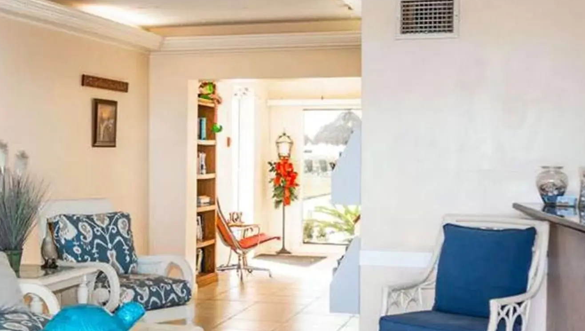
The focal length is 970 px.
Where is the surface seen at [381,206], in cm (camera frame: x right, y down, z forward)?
(51, 25, 578)

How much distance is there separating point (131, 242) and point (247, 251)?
4.16 metres

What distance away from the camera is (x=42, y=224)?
6387mm

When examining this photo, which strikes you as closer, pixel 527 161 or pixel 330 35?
pixel 527 161

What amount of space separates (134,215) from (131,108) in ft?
3.14

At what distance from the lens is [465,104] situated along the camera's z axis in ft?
18.6

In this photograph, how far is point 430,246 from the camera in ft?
18.7

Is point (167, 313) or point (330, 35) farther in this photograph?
point (330, 35)

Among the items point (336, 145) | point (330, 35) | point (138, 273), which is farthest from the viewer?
point (336, 145)

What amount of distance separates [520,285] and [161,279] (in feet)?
7.96

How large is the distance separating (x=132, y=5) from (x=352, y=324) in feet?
9.71

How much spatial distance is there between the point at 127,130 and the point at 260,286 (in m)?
2.24

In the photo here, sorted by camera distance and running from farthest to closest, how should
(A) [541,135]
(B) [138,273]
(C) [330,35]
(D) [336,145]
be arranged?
(D) [336,145]
(C) [330,35]
(B) [138,273]
(A) [541,135]

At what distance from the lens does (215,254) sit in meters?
10.0

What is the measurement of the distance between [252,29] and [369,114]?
319 cm

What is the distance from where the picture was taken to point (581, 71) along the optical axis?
18.2 ft

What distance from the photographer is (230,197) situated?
12.0 metres

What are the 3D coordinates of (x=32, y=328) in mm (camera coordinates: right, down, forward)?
(-1265, 793, 4594)

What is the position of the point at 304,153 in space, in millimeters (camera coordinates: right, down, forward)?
(144, -159, 13336)

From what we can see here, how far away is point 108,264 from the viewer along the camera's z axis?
615 centimetres

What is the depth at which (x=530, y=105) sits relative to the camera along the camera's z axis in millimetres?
5615

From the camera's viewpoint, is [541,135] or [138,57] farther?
[138,57]

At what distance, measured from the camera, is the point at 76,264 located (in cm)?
604
